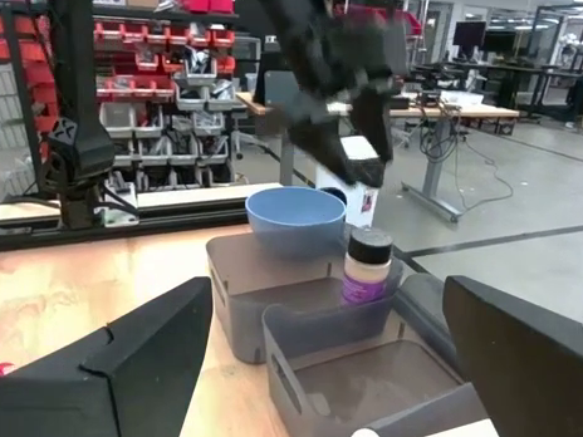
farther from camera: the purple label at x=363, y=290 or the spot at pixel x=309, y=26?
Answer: the purple label at x=363, y=290
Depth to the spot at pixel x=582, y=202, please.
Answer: approximately 337.4 centimetres
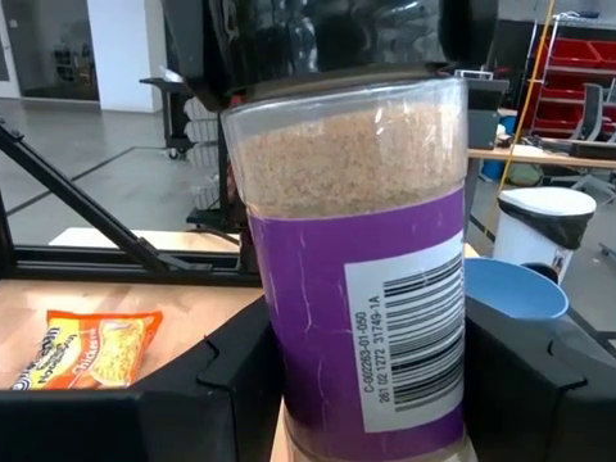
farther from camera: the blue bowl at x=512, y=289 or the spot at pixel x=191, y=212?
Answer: the spot at pixel x=191, y=212
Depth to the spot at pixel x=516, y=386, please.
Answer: approximately 6.7 centimetres
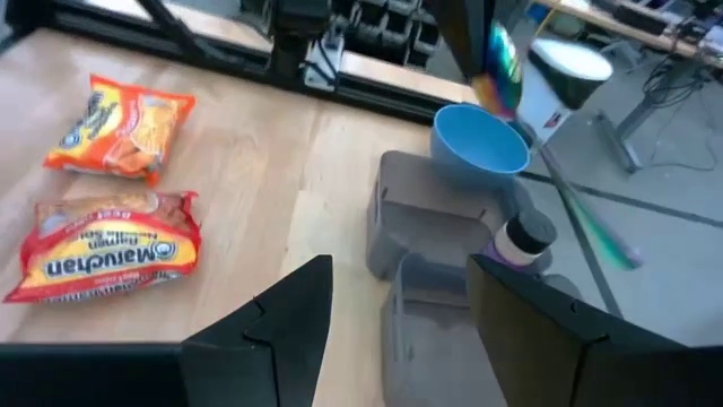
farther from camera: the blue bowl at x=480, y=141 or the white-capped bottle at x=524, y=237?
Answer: the blue bowl
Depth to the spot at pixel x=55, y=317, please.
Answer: approximately 30.3 centimetres
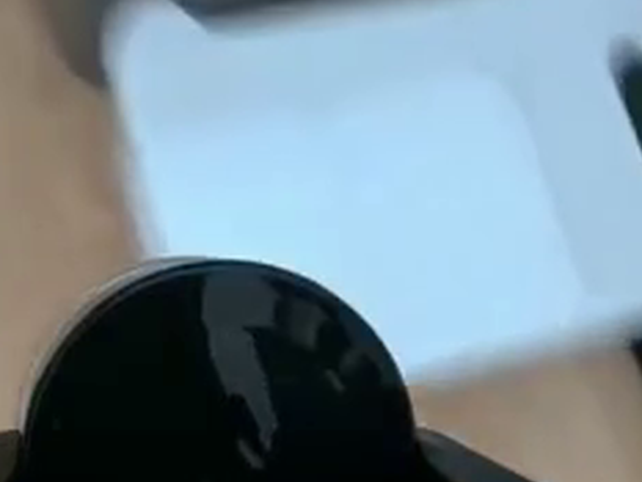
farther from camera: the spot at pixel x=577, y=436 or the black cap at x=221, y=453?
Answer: the spot at pixel x=577, y=436
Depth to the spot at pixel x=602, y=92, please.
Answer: approximately 36.7 centimetres
